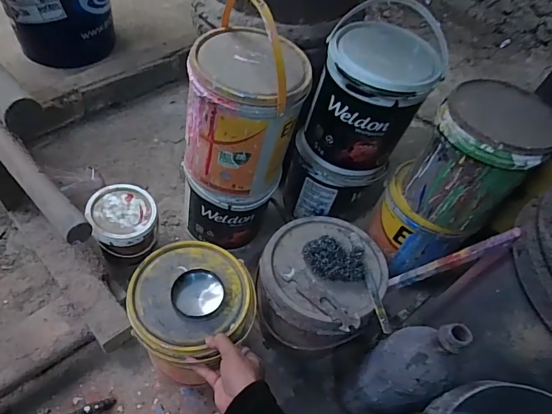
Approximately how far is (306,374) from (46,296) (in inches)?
20.29

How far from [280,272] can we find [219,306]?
113mm

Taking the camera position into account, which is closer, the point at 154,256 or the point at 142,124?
the point at 154,256

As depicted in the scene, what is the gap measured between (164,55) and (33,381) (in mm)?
867

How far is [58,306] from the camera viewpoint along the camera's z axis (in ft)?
2.217

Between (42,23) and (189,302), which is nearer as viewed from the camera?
(189,302)

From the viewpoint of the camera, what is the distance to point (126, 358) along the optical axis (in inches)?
26.31

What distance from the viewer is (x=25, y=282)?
0.718m

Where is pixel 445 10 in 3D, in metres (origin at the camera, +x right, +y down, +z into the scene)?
(0.603, -0.703, 1.626)

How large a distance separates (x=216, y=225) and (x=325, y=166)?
9.37 inches

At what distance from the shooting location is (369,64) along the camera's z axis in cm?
65.7

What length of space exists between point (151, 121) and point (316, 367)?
74.9cm

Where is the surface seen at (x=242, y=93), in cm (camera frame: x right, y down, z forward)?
(-4.6, -14.4, 53.8)

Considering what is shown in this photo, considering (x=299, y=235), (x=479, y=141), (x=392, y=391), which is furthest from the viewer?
(x=299, y=235)

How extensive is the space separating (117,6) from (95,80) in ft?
1.619

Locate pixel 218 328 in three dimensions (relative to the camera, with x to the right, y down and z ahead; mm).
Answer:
(-80, 168, 525)

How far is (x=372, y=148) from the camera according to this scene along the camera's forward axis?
71.0cm

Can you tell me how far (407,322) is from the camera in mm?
788

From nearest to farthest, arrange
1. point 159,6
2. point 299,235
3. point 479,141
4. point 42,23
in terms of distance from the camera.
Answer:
1. point 479,141
2. point 299,235
3. point 42,23
4. point 159,6

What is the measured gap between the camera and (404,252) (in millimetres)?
777

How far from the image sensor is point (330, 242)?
594 mm

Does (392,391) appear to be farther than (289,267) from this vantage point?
No

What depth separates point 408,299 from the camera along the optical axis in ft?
2.747
